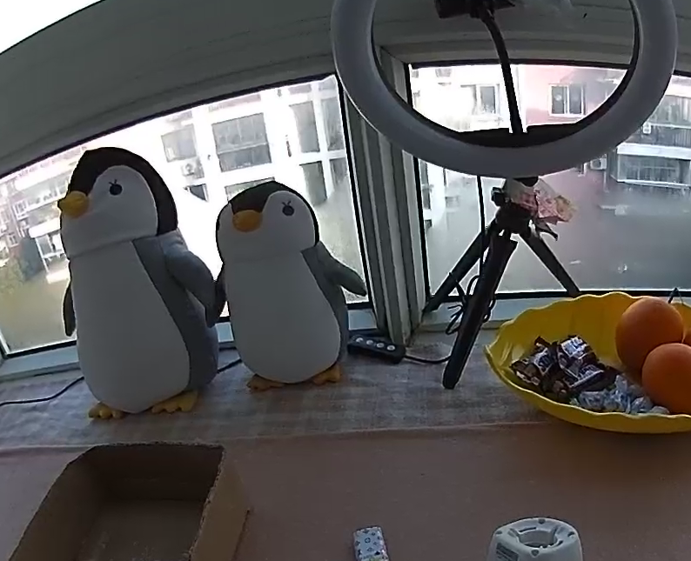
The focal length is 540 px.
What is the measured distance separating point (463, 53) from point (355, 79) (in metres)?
0.15

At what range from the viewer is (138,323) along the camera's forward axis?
55.6 cm

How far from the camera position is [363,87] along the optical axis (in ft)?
1.34

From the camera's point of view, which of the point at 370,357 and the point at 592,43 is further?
the point at 370,357

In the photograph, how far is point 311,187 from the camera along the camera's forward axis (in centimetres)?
61.5

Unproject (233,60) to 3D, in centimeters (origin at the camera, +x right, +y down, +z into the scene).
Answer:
(-11.7, -22.8, 51.0)

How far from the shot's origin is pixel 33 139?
0.57m

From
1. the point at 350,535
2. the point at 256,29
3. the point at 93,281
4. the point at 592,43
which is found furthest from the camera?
the point at 93,281

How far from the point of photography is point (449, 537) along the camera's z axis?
35.8 cm

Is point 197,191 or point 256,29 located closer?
point 256,29

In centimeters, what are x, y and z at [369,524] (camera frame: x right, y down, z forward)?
(1.6, 18.6, 38.2)

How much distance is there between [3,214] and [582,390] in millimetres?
792

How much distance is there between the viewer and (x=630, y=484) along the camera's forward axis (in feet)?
1.20

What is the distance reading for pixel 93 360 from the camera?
57.4 centimetres

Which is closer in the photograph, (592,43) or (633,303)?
(592,43)

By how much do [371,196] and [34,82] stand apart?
1.389 feet

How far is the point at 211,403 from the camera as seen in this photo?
1.903ft

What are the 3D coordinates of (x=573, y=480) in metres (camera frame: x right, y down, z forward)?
(0.182, 0.156, 0.382)

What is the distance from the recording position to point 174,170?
2.038 ft

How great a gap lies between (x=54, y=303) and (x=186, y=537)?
50.1cm

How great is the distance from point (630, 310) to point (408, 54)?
1.112 ft

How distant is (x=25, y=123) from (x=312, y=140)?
0.35 m

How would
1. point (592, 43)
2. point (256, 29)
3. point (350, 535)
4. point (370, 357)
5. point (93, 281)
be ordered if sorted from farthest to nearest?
point (370, 357) → point (93, 281) → point (256, 29) → point (592, 43) → point (350, 535)
